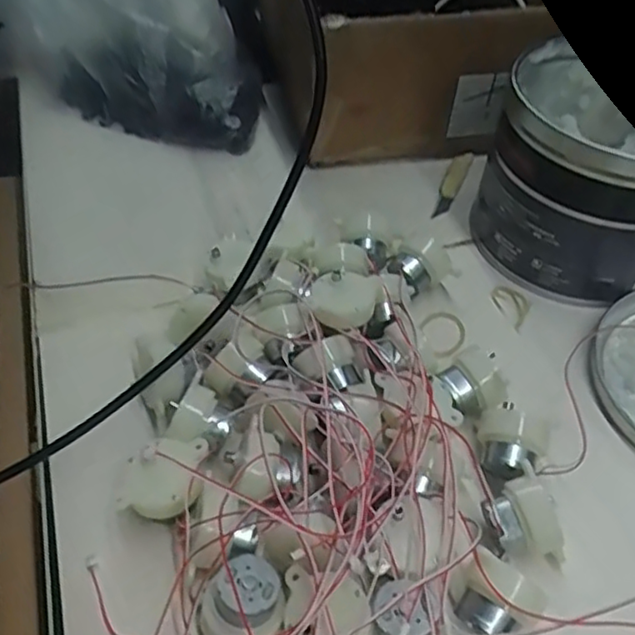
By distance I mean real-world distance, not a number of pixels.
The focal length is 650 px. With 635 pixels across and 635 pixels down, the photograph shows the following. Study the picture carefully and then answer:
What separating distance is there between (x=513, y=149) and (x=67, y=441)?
0.282 m

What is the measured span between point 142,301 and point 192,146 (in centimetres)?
15.8

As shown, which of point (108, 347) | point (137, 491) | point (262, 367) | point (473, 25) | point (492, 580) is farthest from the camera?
point (473, 25)

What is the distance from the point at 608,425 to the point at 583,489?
0.041m

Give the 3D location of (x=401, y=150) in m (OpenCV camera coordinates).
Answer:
(0.060, -0.119, 0.466)

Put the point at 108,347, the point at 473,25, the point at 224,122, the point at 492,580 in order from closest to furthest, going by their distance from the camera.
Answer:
the point at 492,580
the point at 108,347
the point at 473,25
the point at 224,122

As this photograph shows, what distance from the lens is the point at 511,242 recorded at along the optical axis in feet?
1.275

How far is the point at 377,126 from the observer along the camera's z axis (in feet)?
1.472

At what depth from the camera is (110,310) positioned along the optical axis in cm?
35.9

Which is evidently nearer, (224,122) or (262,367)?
(262,367)

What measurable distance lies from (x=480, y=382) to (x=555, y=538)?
0.081 metres

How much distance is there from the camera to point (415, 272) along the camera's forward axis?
1.225 feet

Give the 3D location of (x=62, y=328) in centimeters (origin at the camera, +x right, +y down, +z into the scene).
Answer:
(-13.9, 0.6, 35.7)

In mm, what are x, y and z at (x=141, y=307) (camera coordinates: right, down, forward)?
(-96, -5, 357)

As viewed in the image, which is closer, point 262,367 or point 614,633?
point 614,633

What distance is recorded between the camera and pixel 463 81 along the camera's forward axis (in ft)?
1.421

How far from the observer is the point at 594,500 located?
302 millimetres

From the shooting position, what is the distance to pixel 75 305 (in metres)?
0.360

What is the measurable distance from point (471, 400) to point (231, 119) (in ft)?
0.875

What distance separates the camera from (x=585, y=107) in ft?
1.398

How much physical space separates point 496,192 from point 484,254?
0.130ft

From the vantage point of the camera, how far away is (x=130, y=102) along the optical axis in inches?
18.85

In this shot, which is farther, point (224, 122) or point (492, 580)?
point (224, 122)
